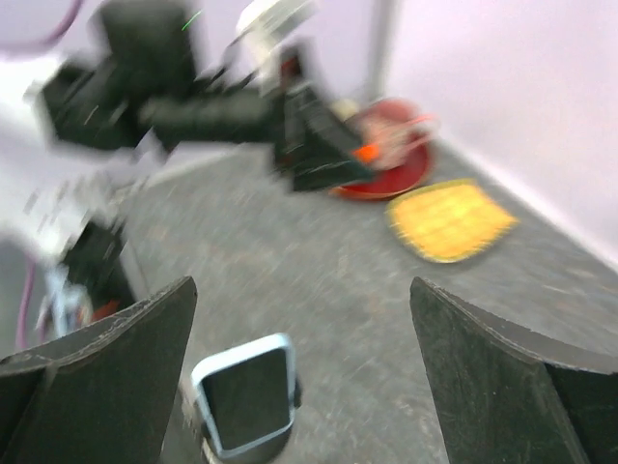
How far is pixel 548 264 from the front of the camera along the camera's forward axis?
0.647 m

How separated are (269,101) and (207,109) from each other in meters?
0.058

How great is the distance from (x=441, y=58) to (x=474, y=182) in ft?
0.939

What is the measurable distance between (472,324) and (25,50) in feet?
2.494

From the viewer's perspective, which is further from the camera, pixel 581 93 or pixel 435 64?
pixel 435 64

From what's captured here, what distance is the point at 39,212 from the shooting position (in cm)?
45.4

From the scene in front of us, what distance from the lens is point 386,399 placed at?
503mm

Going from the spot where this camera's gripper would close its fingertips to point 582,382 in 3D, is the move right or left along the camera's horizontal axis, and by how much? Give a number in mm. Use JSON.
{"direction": "right", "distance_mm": 44}

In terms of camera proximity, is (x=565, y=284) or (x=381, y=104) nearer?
(x=565, y=284)

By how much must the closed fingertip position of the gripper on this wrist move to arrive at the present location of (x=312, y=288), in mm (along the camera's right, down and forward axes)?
(10, 69, 465)

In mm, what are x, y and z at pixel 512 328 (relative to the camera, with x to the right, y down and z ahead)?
(51, 24, 93)

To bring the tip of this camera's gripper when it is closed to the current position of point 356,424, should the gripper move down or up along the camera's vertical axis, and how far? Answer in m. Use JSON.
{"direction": "down", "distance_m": 0.226}

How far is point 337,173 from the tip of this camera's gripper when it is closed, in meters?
0.204

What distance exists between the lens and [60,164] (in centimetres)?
74.2

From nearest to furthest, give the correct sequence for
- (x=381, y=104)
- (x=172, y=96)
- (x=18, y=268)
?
(x=172, y=96)
(x=18, y=268)
(x=381, y=104)

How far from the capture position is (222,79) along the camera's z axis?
1.047ft

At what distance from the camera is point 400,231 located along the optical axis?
651 mm

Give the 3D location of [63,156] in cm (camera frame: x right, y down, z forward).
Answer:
(-48.0, -15.1, 73.5)

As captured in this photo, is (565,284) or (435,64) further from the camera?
(435,64)

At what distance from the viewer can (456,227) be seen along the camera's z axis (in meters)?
0.685

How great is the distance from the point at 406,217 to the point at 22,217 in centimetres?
57.9

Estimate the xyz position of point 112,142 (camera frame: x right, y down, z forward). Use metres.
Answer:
(-0.168, -0.078, 0.324)

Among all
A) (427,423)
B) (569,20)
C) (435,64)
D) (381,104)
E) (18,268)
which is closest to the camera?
(427,423)

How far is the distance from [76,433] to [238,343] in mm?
498

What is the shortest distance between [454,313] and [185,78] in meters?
0.281

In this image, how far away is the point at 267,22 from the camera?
0.861ft

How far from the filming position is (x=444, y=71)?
2.721 ft
